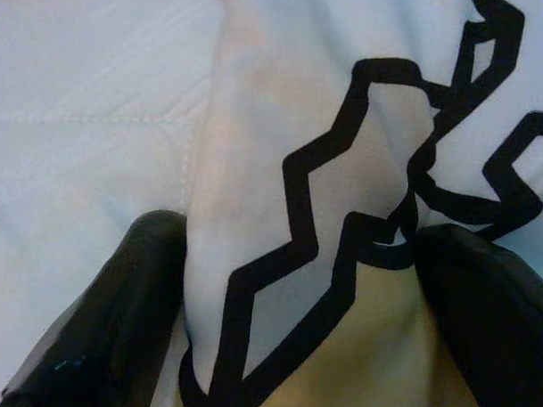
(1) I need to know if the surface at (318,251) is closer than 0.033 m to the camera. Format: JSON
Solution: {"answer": false}
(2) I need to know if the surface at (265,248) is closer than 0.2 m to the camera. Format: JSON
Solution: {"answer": true}
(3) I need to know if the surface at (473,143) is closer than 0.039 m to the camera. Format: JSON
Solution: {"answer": false}
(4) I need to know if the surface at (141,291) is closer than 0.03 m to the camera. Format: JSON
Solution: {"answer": false}
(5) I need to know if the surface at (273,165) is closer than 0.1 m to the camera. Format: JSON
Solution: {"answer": true}
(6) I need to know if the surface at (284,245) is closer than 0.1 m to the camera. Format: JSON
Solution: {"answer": true}
